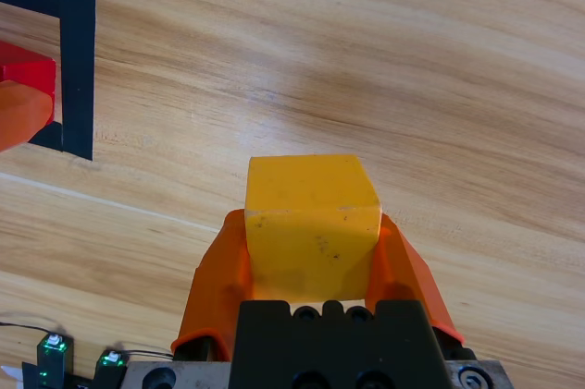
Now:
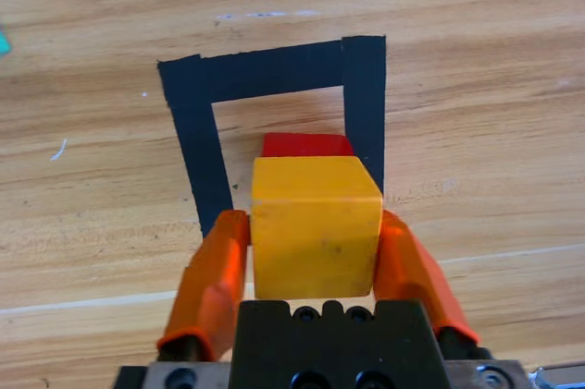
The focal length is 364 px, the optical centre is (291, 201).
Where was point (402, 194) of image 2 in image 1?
[108, 134]
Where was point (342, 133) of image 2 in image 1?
[57, 60]
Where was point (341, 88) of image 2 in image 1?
[57, 20]
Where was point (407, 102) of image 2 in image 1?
[112, 53]
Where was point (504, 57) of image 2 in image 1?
[190, 46]
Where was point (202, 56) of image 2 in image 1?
out of view
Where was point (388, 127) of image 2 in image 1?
[97, 69]
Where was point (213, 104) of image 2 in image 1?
out of view
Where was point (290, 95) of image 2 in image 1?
[14, 8]
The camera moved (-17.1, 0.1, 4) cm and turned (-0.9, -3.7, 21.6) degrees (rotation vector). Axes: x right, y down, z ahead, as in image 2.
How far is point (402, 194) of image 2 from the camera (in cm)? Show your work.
Match in image 1: (108, 134)
Lens distortion: small
With the camera's turn undone = (108, 134) rotated by (0.9, 3.7, -21.6) degrees = (124, 196)
Parallax in x = 124 - 402 = -278 px
Pixels from centre = 124 - 291 = -167 px
Depth = (focal length * move right - pixels from centre * move ahead) / parallax = (364 * (-17.1) - (-167) * 4) / (-278) = (-6224.4 - (-668)) / (-278) = -5556.4 / (-278) = 20.0 cm
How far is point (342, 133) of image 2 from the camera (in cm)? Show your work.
Match in image 1: (57, 60)
Lens distortion: small
With the camera's turn undone = (57, 60) rotated by (0.9, 3.7, -21.6) degrees = (53, 148)
Parallax in x = 53 - 342 = -289 px
Pixels from centre = 53 - 291 = -238 px
Depth = (focal length * move right - pixels from centre * move ahead) / parallax = (364 * (-17.1) - (-238) * 4) / (-289) = (-6224.4 - (-952)) / (-289) = -5272.4 / (-289) = 18.2 cm
